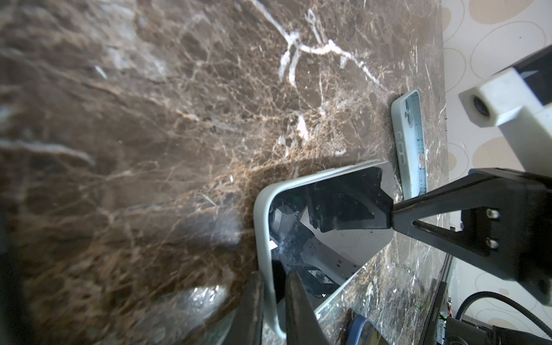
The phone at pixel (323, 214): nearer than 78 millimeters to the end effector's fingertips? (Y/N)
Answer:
Y
